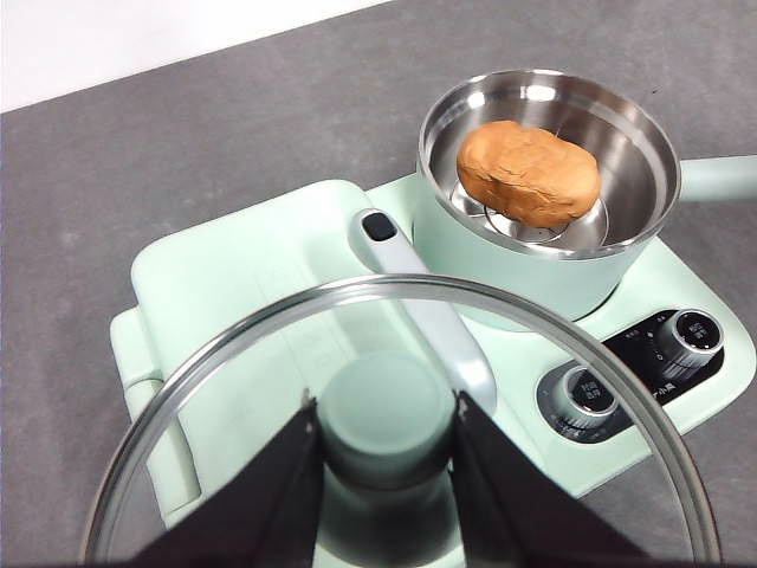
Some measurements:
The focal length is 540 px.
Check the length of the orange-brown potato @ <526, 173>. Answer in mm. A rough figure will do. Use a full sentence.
In the real world, the longest dimension of the orange-brown potato @ <526, 173> is about 91 millimetres.

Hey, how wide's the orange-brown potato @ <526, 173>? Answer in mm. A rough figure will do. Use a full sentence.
The estimated width of the orange-brown potato @ <526, 173> is 59 millimetres.

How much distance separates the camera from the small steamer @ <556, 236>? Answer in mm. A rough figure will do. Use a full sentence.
Judging by eye, the small steamer @ <556, 236> is 366 millimetres from the camera.

